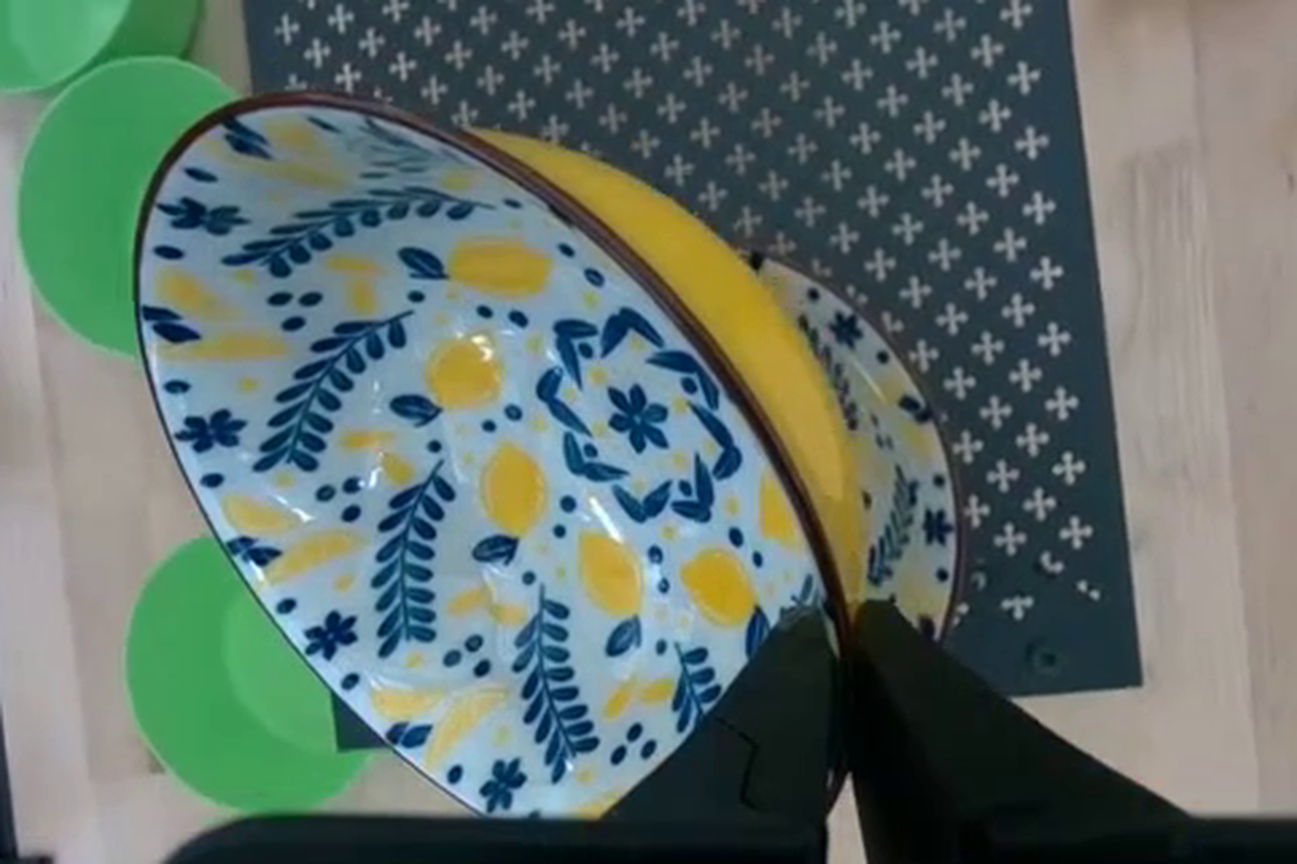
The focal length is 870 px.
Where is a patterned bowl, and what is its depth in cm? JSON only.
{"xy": [496, 480], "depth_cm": 15.9}
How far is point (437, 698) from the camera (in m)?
0.158
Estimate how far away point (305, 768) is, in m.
0.370
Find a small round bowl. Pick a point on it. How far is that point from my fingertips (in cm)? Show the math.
Where the fingertips would meet: pixel (826, 635), depth: about 10.9 cm
Small round bowl: pixel (130, 106), depth: about 36.2 cm
Forward = object depth - fingertip depth = 36.2 - 10.9 = 25.3 cm
Right of the fingertips: about -27.0 cm
Down from the fingertips: about -18.0 cm
Total distance = sqrt(forward^2 + right^2 + down^2) = sqrt(25.3^2 + (-27.0)^2 + (-18.0)^2) = 41.1 cm
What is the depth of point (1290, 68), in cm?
32.1
